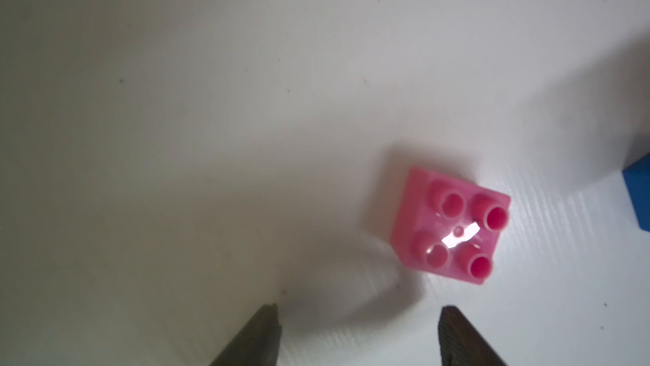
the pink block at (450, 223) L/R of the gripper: right
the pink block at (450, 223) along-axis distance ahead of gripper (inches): 0.3
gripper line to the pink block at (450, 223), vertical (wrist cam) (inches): up: 1.4
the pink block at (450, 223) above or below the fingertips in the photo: above
